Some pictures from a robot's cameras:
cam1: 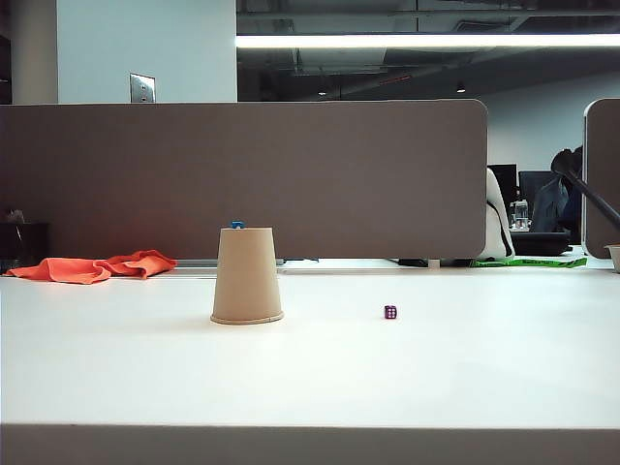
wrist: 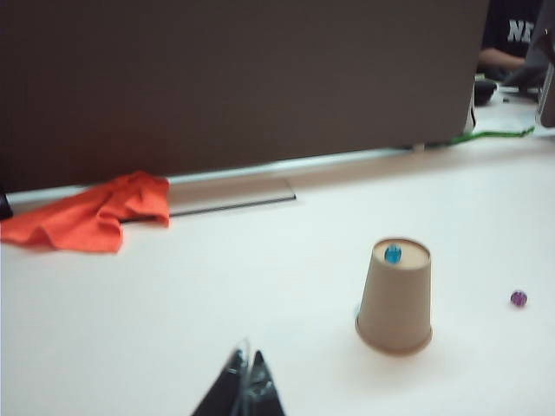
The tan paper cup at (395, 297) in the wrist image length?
Maybe 11.0 cm.

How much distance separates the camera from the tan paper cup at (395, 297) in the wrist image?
Approximately 35.6 cm.

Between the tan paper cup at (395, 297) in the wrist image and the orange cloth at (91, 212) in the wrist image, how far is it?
I get 48.9 cm.

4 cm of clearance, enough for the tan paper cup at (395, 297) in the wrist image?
no

